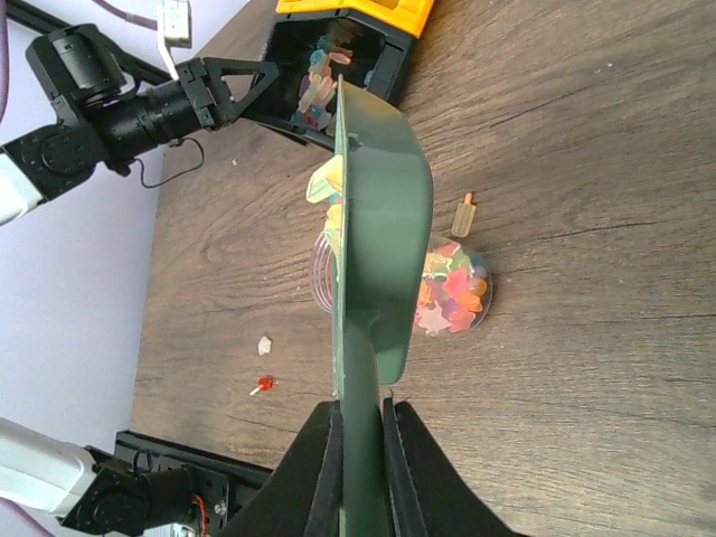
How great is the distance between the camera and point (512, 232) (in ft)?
1.07

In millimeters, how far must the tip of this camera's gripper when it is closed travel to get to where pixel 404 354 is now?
48

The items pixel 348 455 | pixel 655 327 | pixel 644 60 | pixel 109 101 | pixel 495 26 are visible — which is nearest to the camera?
pixel 348 455

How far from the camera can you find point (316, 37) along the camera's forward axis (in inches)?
18.51

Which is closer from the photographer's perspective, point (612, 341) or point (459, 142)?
point (612, 341)

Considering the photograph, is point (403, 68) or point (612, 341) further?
point (403, 68)

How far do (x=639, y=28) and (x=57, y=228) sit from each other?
0.86m

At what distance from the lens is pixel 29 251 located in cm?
72.6

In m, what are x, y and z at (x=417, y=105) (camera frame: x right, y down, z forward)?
(0.059, -0.156, 0.416)

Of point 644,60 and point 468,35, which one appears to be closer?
point 644,60

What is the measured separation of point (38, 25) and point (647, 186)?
987 mm

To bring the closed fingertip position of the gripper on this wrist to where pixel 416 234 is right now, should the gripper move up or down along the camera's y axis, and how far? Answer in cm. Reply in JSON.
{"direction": "up", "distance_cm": 4.3}

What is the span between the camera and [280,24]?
0.47 meters

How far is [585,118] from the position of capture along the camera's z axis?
0.30 m

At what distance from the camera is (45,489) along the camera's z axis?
1.404 feet

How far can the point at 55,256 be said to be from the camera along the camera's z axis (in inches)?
29.58

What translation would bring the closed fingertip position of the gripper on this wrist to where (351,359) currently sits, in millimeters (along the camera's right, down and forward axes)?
(-2, -14, 5)

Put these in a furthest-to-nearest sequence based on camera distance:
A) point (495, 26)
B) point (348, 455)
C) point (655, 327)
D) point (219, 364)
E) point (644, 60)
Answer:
point (219, 364) → point (495, 26) → point (644, 60) → point (655, 327) → point (348, 455)

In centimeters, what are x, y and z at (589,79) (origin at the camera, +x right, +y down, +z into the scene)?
(16.5, -13.3, 30.6)

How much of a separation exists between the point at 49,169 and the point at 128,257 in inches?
18.74

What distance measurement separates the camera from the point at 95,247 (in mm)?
800

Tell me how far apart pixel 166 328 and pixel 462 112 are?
0.58m

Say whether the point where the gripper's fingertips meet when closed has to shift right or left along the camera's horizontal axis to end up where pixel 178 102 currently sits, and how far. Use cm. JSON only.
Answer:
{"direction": "left", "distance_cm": 18.4}

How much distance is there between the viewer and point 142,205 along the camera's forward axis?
2.867 feet

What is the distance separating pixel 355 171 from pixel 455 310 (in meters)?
0.23

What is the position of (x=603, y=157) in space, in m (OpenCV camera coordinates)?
(0.166, -0.075, 0.290)

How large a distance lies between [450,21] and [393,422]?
424mm
